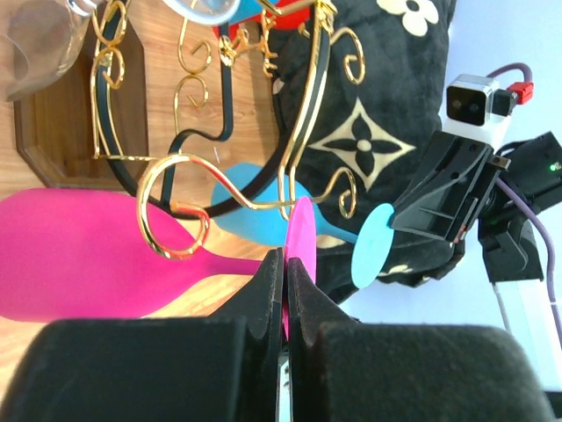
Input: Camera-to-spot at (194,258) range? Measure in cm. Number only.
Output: 17.8
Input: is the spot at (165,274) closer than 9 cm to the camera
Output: no
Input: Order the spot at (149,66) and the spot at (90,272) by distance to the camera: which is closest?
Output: spot at (90,272)
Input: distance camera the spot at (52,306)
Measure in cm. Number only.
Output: 16.3
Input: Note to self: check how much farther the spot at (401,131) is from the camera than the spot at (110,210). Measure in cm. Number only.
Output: 41.1
